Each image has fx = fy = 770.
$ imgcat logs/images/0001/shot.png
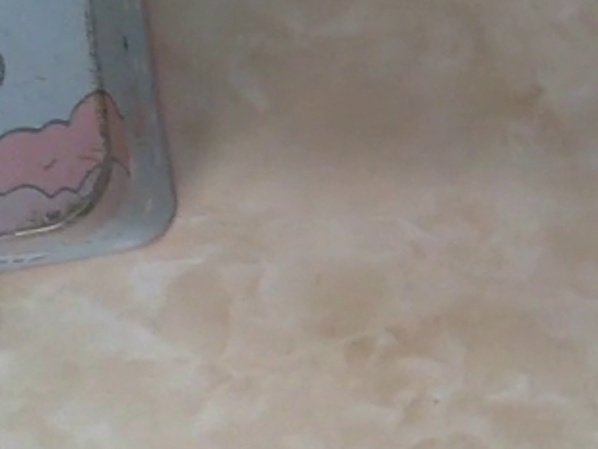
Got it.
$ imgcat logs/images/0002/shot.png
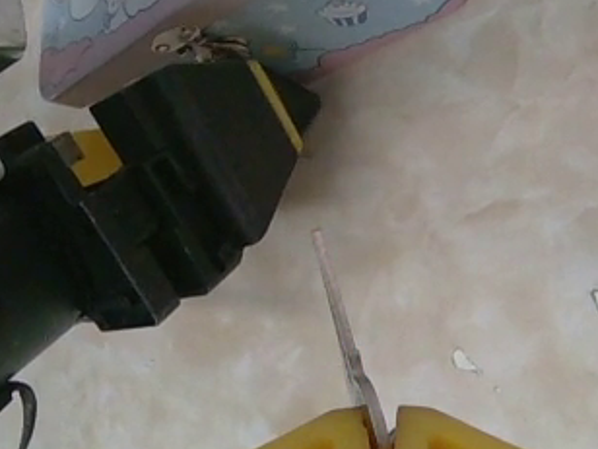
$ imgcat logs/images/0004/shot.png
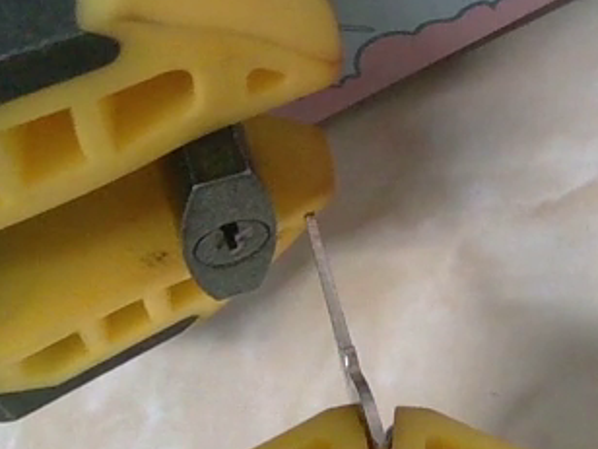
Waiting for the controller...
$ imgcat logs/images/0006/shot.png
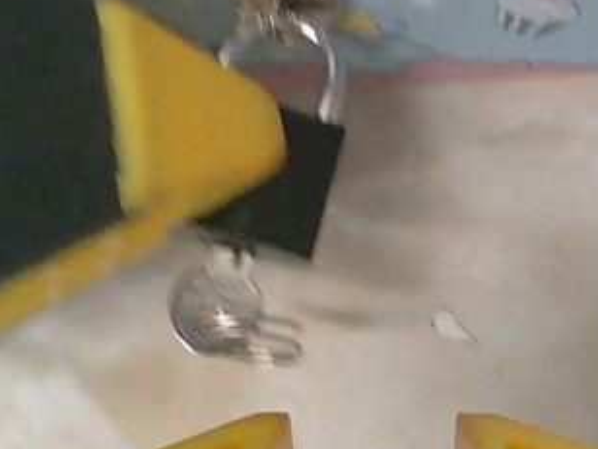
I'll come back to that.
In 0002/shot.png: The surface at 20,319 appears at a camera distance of 221 mm.
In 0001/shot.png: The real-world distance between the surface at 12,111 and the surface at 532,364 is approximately 156 mm.
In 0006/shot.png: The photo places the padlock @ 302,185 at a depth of 146 mm.
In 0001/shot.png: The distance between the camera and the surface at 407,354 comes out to 226 mm.
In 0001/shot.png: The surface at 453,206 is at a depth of 230 mm.
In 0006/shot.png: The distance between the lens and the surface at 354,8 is 162 mm.
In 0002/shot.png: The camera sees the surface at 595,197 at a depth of 208 mm.
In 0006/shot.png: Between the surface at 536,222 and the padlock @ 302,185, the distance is 56 mm.
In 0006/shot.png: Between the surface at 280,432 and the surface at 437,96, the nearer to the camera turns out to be the surface at 280,432.
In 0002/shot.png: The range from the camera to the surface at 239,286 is 326 mm.
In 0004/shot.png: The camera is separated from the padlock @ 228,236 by 108 mm.
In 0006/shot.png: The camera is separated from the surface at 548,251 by 162 mm.
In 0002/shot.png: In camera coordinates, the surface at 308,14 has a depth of 254 mm.
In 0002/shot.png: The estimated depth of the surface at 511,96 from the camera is 234 mm.
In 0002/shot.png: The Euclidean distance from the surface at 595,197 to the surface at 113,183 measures 135 mm.
